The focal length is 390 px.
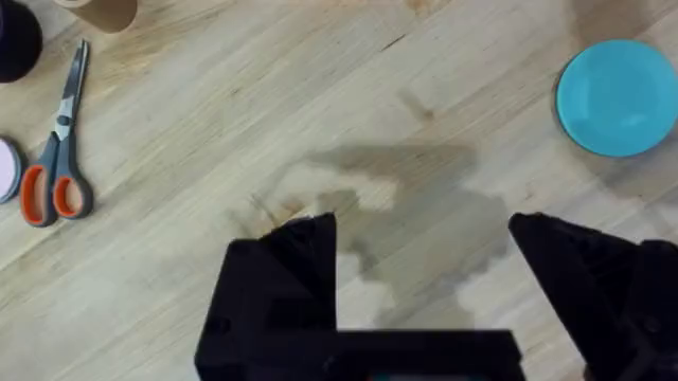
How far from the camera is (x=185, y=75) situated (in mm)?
423

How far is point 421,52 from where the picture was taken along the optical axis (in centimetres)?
40.2

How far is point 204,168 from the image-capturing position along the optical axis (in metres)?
0.420

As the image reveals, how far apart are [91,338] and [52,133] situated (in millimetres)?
231

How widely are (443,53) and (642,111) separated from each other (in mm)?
202

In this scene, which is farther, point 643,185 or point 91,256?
point 91,256

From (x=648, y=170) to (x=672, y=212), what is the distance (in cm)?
4.6

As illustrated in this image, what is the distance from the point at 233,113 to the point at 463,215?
0.267 metres

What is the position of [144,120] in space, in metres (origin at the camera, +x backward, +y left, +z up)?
(-0.427, 0.212, 0.082)

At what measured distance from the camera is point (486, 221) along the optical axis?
0.395 meters

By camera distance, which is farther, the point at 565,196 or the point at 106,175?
the point at 106,175

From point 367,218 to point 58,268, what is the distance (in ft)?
1.148

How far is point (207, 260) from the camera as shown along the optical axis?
419 mm

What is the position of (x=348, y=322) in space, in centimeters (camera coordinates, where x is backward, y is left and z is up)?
(-40.7, -1.3, -13.5)

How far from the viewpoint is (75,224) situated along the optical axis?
0.432 m

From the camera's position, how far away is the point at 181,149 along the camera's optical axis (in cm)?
42.3

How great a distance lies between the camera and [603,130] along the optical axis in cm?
38.2

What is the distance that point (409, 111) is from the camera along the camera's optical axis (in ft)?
1.321

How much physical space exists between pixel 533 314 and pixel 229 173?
349mm

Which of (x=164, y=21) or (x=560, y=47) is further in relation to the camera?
(x=164, y=21)

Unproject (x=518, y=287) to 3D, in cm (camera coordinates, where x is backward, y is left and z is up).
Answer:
(-39.2, -18.6, -9.5)
